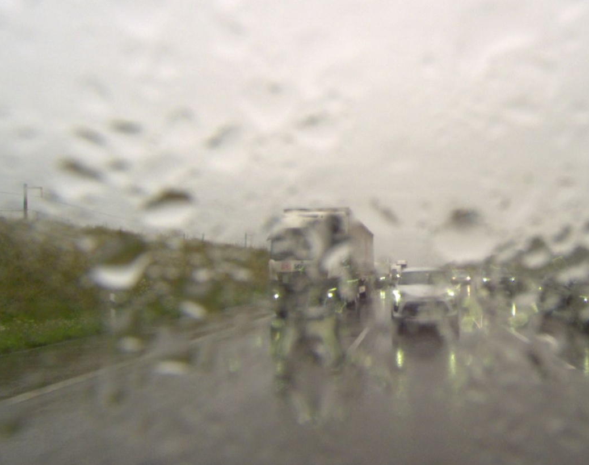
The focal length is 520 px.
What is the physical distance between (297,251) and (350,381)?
10.4 metres

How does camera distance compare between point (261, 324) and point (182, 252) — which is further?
point (182, 252)

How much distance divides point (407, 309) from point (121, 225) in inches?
963

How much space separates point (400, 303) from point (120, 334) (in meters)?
8.66

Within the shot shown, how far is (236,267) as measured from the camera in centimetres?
4320

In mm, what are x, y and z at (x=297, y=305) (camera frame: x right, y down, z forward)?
(266, 2536, 17981)

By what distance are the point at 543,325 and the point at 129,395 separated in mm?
10252

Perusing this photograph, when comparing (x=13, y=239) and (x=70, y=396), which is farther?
(x=13, y=239)

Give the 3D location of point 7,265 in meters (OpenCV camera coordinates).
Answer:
(-9.97, 1.32, 21.61)

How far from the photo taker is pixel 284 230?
18.4 meters

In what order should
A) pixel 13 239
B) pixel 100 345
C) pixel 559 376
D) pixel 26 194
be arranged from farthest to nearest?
pixel 26 194 > pixel 13 239 > pixel 100 345 > pixel 559 376

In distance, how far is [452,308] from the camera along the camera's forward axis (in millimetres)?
13723

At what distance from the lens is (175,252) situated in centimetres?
3631

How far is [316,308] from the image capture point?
58.1ft

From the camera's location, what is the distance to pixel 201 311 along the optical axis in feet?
74.4

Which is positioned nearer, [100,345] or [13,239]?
[100,345]

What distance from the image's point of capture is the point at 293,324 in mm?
17722

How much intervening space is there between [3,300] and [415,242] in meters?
13.0

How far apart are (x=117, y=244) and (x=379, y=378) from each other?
992 inches

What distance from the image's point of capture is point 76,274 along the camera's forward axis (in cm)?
2361

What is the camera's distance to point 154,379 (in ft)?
29.6

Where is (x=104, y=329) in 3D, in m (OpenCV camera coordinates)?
(-5.20, 2.89, 16.40)

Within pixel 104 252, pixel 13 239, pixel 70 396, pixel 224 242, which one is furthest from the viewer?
pixel 224 242
